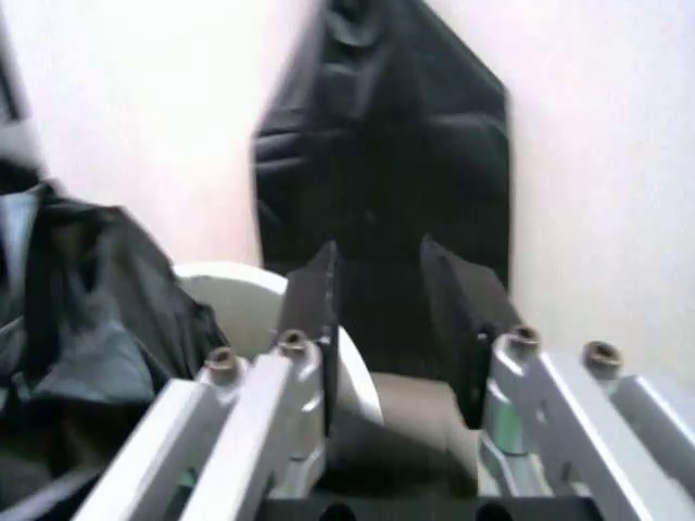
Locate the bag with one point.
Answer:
(93, 299)

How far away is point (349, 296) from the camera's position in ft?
1.46

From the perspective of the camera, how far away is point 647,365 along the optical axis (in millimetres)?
364

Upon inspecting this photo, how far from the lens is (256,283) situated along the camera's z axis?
0.867ft

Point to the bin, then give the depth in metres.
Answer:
(248,289), 0.267 metres

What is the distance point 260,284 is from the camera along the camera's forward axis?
26.4 centimetres
